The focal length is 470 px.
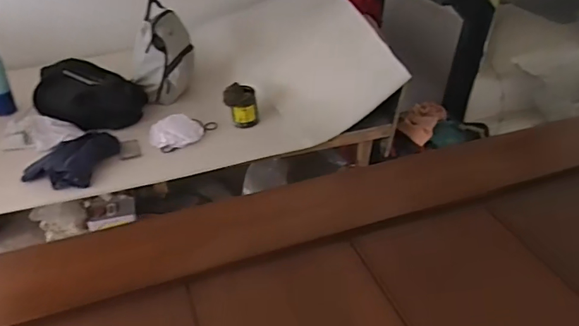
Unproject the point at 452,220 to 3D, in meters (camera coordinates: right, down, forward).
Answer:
(0.269, 0.095, 0.775)

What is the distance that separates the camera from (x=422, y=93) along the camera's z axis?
230.8 cm

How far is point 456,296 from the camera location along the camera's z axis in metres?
0.661

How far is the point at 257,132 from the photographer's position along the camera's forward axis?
6.089 feet

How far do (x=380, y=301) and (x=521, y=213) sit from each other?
48.1 cm

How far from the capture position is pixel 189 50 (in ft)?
6.562

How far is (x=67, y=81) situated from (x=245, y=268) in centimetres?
145.6

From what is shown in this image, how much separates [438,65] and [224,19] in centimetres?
101.0

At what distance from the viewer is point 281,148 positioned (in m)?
1.837

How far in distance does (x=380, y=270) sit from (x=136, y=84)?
1.474m

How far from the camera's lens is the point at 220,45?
2.008 metres

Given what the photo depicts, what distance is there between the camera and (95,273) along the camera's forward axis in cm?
71.6

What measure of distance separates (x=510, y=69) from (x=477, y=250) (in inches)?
68.04

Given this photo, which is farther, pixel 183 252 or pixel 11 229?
pixel 11 229

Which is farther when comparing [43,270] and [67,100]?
[67,100]

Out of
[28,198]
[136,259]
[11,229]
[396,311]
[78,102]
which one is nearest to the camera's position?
[396,311]

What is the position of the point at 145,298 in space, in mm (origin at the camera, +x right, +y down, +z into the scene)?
(-203, 190, 661)

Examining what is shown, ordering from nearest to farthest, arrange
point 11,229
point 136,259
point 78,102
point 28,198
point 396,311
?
1. point 396,311
2. point 136,259
3. point 28,198
4. point 78,102
5. point 11,229

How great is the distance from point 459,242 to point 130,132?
1.376 m

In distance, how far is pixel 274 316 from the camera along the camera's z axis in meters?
0.610

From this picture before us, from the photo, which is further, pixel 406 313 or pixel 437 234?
pixel 437 234

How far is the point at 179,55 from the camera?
6.287ft

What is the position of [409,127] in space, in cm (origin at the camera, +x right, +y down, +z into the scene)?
(52.6, -15.3, 205.7)
